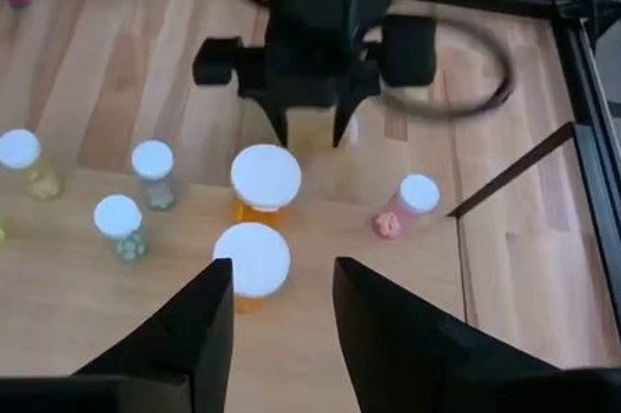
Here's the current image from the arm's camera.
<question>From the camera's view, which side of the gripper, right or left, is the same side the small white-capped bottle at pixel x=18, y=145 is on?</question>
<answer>left</answer>
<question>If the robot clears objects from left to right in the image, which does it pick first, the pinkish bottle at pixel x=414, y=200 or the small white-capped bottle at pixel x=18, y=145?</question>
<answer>the small white-capped bottle</answer>
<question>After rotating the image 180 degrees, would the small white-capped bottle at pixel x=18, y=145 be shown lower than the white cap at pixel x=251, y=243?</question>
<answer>yes</answer>
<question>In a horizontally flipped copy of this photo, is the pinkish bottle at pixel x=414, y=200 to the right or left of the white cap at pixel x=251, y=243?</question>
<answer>left</answer>
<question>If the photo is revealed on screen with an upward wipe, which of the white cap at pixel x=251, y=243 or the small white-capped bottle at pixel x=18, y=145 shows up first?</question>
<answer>the white cap</answer>
